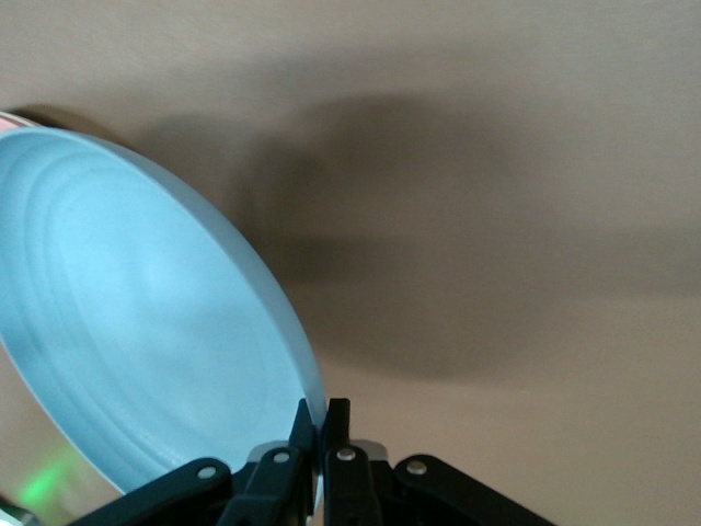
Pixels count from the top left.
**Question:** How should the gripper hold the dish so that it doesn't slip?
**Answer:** Keep a firm, steady grip on its rim and move it slowly.

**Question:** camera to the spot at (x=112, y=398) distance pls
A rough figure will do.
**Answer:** The spot at (x=112, y=398) sits about 23 centimeters away.

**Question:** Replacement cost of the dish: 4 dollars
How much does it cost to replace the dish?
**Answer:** It costs 4 dollars to replace the dish.

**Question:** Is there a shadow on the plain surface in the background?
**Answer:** Yes, there is a dark, blurry shadow on it.

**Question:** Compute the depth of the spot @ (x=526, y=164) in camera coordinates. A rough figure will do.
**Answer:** The spot @ (x=526, y=164) sits about 23 centimeters away.

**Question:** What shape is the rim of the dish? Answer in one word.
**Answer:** Round

